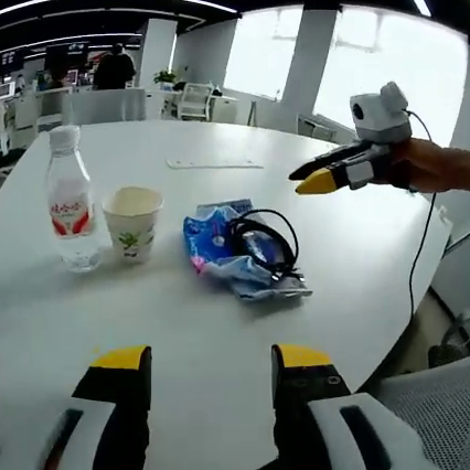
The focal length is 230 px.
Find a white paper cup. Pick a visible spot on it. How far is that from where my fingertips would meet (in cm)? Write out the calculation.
Where the fingertips would meet: pixel (207, 335), depth ≈ 12.4 cm
White paper cup: pixel (132, 207), depth ≈ 29.2 cm
Forward = object depth − fingertip depth = 29.2 − 12.4 = 16.8 cm
Right of the fingertips ≈ -10.2 cm
Down from the fingertips ≈ -10.0 cm
Total distance = √(forward² + right² + down²) = √(16.8² + (-10.2)² + (-10.0)²) = 22.1 cm
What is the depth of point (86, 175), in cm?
20.5
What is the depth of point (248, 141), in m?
0.899
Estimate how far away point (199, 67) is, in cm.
434.8
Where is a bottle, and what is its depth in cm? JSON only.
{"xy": [68, 187], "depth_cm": 19.1}
